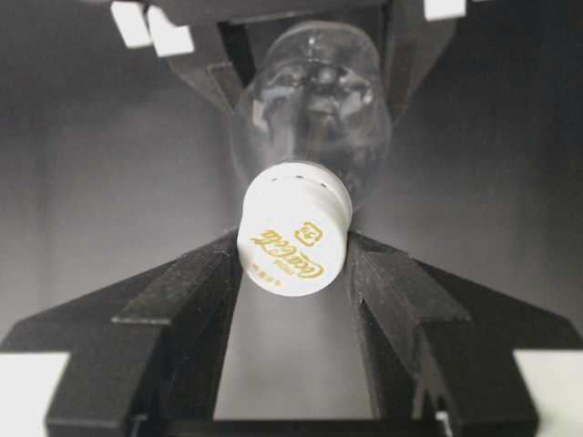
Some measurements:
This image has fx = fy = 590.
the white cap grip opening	29 millimeters
